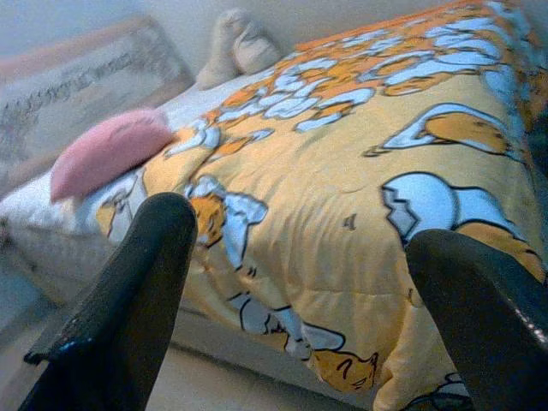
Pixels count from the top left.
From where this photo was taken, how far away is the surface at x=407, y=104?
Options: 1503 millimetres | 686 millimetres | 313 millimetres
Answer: 686 millimetres
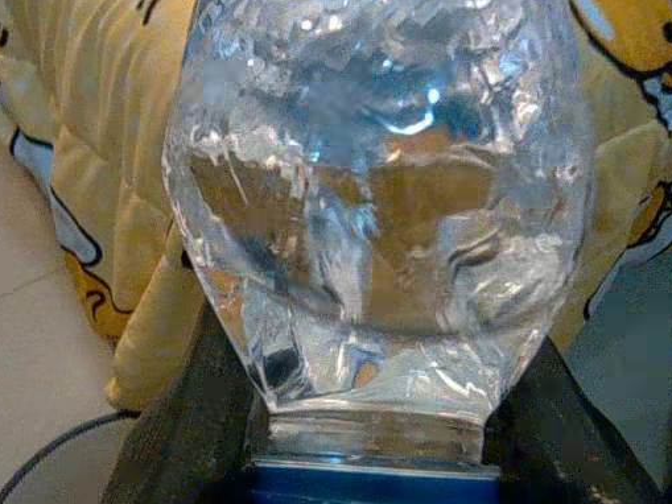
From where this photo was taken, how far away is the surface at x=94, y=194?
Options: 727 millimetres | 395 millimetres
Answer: 395 millimetres
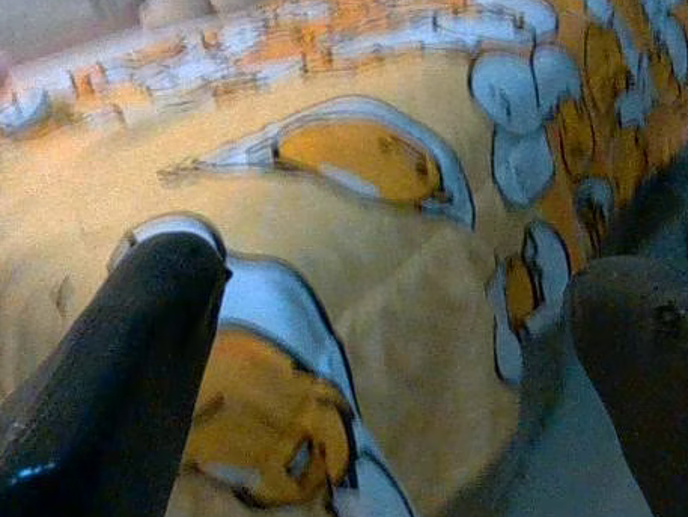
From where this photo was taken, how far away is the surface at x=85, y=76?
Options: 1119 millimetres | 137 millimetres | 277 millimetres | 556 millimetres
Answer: 1119 millimetres
